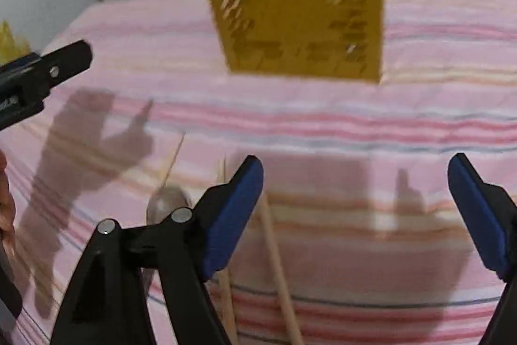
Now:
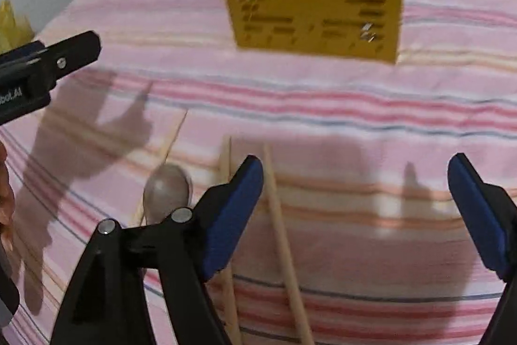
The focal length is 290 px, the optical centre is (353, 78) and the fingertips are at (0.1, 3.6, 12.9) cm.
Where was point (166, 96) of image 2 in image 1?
[163, 119]
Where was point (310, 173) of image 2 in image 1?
[299, 190]
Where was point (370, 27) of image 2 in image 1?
[353, 48]
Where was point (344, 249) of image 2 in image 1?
[333, 259]
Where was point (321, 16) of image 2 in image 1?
[306, 40]
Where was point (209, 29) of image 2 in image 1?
[202, 54]
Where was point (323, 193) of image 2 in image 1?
[311, 209]
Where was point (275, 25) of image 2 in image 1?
[263, 50]
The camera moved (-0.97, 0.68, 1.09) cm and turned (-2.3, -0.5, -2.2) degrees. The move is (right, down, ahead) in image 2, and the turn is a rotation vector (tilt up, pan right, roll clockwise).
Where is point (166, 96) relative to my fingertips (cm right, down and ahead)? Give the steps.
In image 1: (163, 119)
Lens distortion: too large to triangulate
Depth: about 20.3 cm
Right of the camera: about -15.4 cm
Down from the camera: about 1.4 cm
Offset = (right, down, depth) - fingertips = (-15.4, 1.4, 20.3) - (0.1, 3.6, 12.9) = (-15.5, -2.2, 7.4) cm
Is that point where the fingertips would close? no
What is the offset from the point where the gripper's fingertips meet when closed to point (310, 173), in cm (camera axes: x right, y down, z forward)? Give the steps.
In image 1: (299, 190)
Lens distortion: too large to triangulate
Depth: about 15.9 cm
Right of the camera: about -2.5 cm
Down from the camera: about 5.4 cm
Offset = (right, down, depth) - fingertips = (-2.5, 5.4, 15.9) - (0.1, 3.6, 12.9) = (-2.6, 1.8, 3.0) cm
Is that point where the fingertips would close? no
